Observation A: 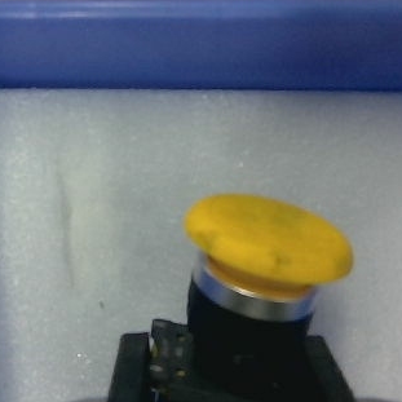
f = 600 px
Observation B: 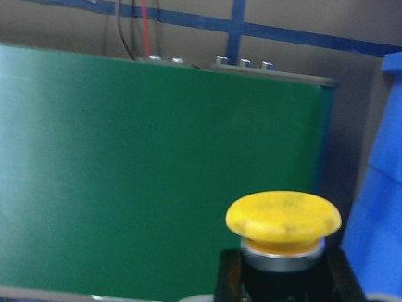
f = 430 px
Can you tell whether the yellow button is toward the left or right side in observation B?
right

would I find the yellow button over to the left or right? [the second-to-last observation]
right

